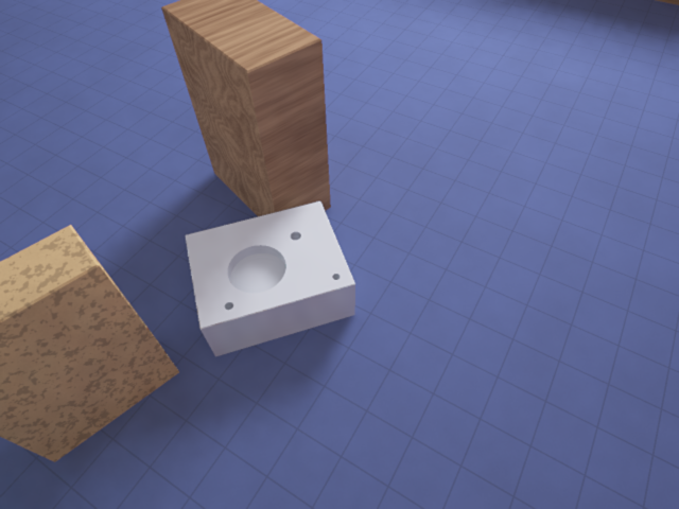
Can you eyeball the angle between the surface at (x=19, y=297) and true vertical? About 90 deg.
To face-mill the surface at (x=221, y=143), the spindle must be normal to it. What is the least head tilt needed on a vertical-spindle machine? About 90 deg.
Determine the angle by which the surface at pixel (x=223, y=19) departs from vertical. About 90 deg.
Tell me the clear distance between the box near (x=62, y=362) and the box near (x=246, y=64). About 4.3 in.
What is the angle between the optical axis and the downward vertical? About 37 deg.
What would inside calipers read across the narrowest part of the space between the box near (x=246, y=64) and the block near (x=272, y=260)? About 0.2 in.
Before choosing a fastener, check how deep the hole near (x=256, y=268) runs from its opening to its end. About 0.3 in.
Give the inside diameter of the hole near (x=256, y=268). About 1.4 in.
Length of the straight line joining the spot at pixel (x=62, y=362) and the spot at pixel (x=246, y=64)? About 6.6 in.
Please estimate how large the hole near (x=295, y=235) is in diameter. About 0.3 in.
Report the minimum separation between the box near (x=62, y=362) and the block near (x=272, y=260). About 0.9 in.
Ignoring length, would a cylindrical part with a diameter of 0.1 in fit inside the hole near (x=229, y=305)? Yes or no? Yes.
